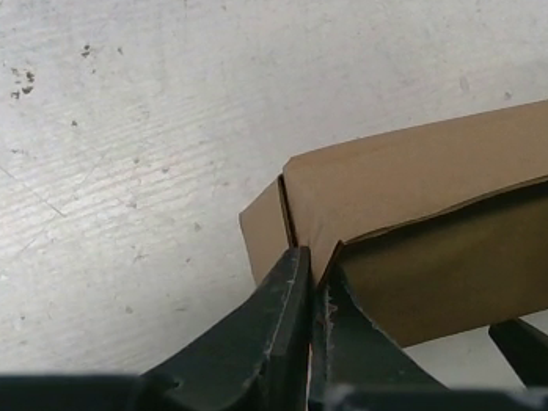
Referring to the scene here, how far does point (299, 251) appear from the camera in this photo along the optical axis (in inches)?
5.75

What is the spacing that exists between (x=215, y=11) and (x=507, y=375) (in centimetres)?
19.5

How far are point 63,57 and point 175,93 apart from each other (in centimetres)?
4.3

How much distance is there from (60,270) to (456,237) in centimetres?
14.3

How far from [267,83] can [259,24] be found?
0.03 m

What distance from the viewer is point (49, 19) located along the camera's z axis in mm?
241

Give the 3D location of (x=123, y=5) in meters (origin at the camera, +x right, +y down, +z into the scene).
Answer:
(-0.058, -0.078, 0.245)

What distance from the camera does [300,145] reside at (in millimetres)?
251

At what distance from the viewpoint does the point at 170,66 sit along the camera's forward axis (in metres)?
0.25

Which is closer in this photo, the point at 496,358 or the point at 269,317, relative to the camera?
the point at 269,317

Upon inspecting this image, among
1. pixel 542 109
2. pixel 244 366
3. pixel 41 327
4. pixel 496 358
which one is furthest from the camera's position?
pixel 496 358

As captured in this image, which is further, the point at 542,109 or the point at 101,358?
the point at 101,358

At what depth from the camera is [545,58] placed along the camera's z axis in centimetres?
27.1

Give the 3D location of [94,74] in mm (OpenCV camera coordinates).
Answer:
(-68, -50, 242)

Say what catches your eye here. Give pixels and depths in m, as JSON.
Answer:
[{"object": "paper box", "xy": [511, 170], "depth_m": 0.153}]

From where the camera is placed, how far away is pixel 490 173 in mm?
153

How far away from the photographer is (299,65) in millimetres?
253

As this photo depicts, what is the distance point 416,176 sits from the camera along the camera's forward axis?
0.15 meters
